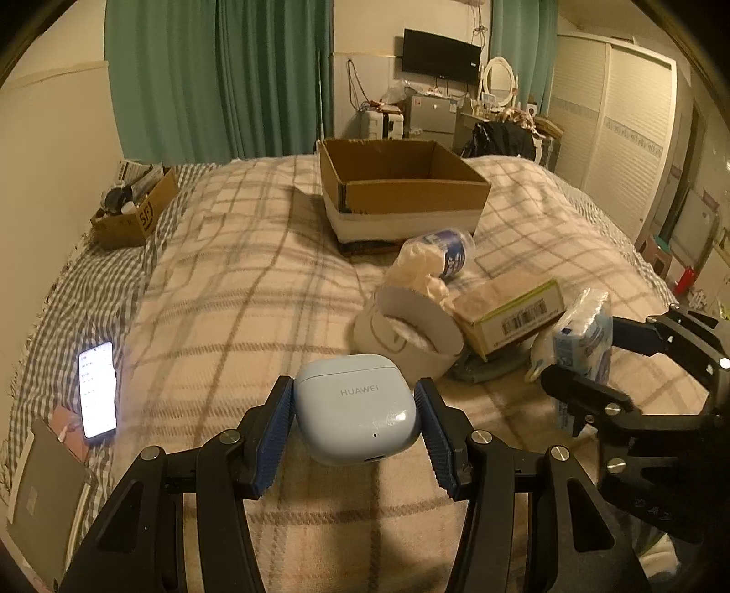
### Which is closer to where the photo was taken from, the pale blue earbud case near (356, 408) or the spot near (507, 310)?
The pale blue earbud case.

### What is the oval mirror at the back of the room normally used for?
Checking your appearance

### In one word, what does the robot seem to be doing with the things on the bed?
Sorting

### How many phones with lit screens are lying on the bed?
There is one phone with a lit screen.

